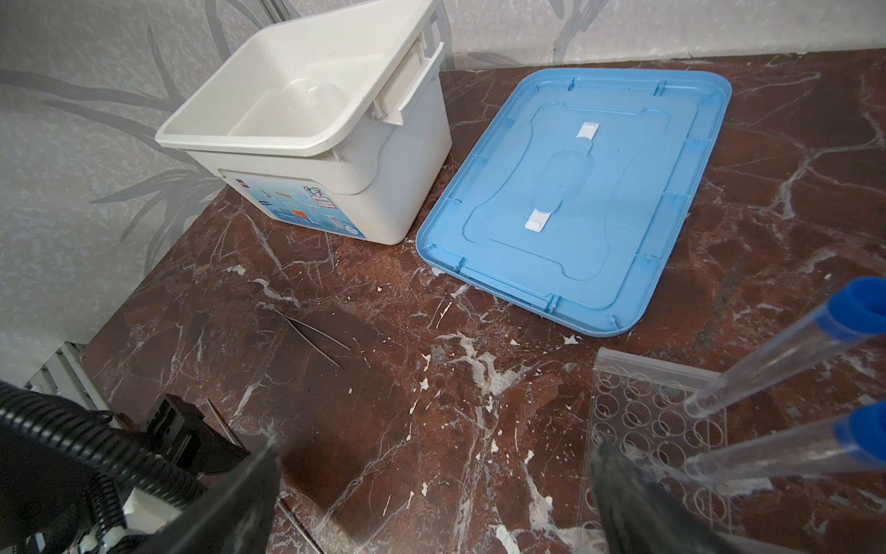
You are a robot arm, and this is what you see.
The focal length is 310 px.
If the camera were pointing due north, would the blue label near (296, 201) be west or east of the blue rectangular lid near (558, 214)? west
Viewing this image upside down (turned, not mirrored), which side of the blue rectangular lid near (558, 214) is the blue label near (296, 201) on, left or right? right
